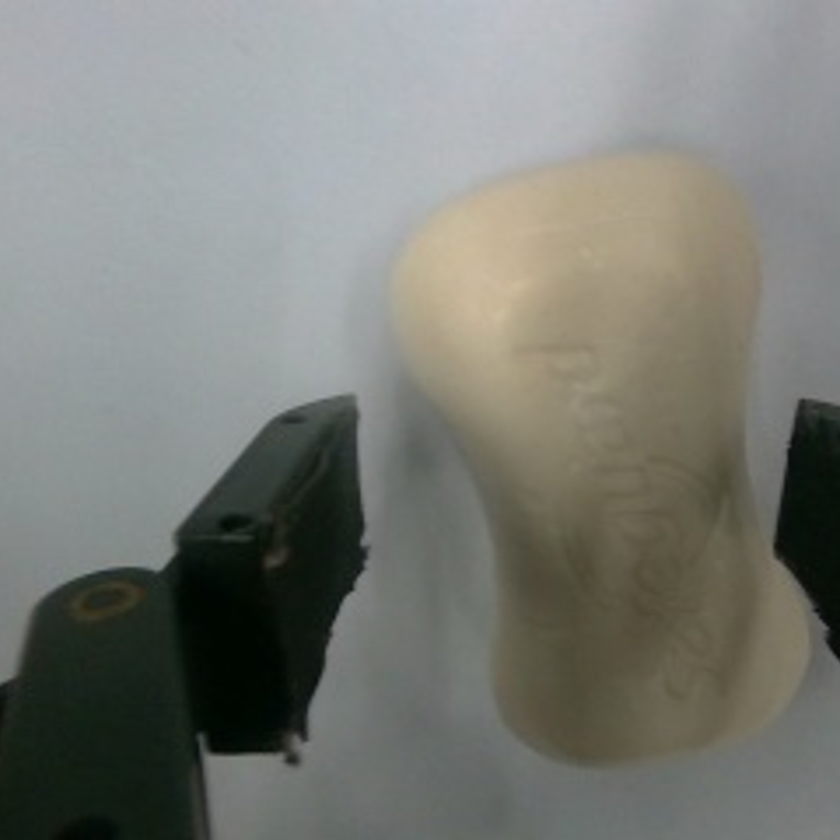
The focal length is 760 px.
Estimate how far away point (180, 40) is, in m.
0.117
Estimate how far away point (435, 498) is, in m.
0.139
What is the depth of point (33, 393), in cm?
13.3
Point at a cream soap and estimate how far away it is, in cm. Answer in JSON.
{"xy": [614, 474], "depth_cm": 10.5}
